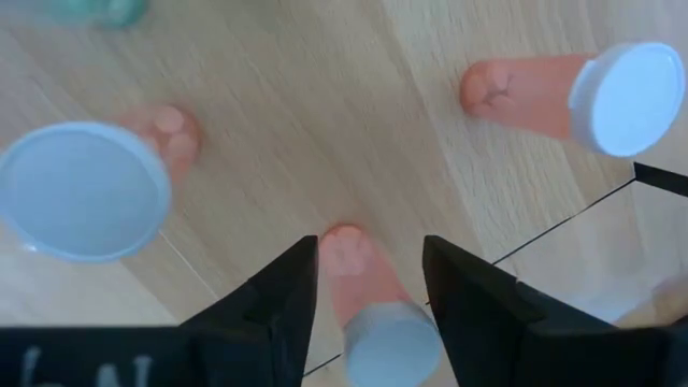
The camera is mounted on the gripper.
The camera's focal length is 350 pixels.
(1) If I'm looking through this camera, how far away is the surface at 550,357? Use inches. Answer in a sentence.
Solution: The z-distance from the camera to the surface at 550,357 is 2.2 inches.
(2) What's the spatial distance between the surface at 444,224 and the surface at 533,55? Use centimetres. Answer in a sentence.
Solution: Measured point to point, the surface at 444,224 and the surface at 533,55 are 7.7 centimetres apart.
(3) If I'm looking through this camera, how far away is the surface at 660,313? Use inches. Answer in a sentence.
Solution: The estimated depth of the surface at 660,313 from the camera is 11.2 inches.
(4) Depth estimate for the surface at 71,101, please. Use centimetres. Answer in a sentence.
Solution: The surface at 71,101 lies at roughly 10.8 centimetres from the camera.
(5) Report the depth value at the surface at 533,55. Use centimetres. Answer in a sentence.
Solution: Looking through the camera, the surface at 533,55 is about 13.7 centimetres away.
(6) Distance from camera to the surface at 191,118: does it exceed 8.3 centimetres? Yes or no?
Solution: Yes.
